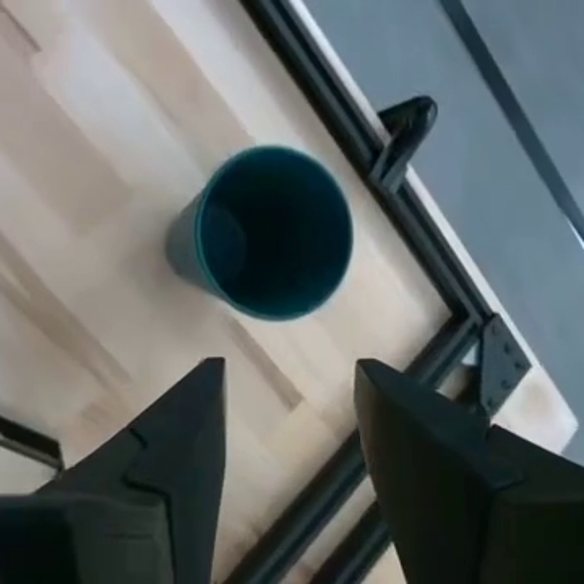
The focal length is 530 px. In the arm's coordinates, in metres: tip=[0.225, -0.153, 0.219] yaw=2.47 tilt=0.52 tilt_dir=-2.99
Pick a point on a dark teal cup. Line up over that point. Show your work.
Dark teal cup: pixel (261, 234)
Going straight down, the gripper lands at: (132, 322)
Error right in the picture ≈ 0.078 m
Error up in the picture ≈ 0.056 m
Picture right, in the arm's axes = (cos(yaw), sin(yaw)) = (cos(2.47), sin(2.47)) = (-0.783, 0.622)
Picture up, in the arm's axes = (-sin(yaw), cos(yaw)) = (-0.622, -0.783)
Move = error right * picture right + error up * picture up = 0.078 * (-0.783, 0.622) + 0.056 * (-0.622, -0.783) = (-0.096, 0.005) m
Target = tip + move = (0.225, -0.153) + (-0.096, 0.005) = (0.129, -0.148) m
Length of the move = sqrt((-0.096)^2 + 0.005^2) = 0.096 m
Lined up already (within 0.02 m)? 0.096 >= 0.02, so no
